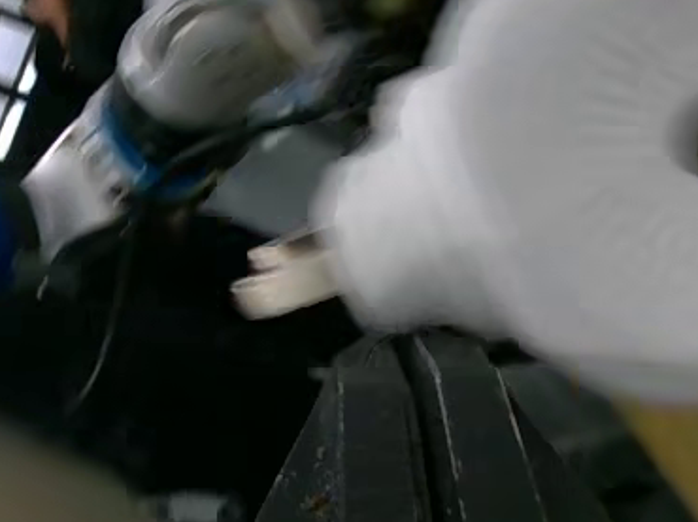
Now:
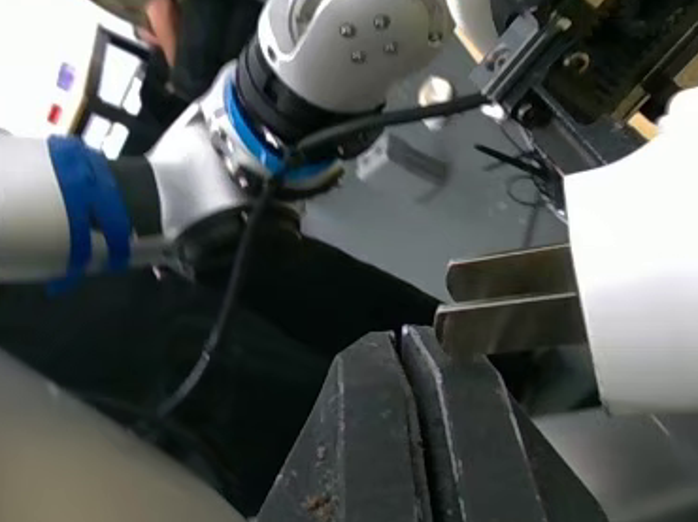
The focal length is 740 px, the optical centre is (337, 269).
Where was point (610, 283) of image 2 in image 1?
moved
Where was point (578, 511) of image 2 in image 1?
on the gripper
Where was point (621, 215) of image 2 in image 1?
moved
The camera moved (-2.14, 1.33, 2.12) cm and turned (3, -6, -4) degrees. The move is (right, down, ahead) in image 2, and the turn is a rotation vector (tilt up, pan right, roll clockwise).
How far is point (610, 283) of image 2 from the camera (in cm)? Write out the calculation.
In image 1: it moved, so can't triangulate
Depth ≈ 7.5 cm
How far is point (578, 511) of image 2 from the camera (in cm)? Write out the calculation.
In image 1: it moves with the camera, so can't triangulate
Depth ≈ 6.6 cm
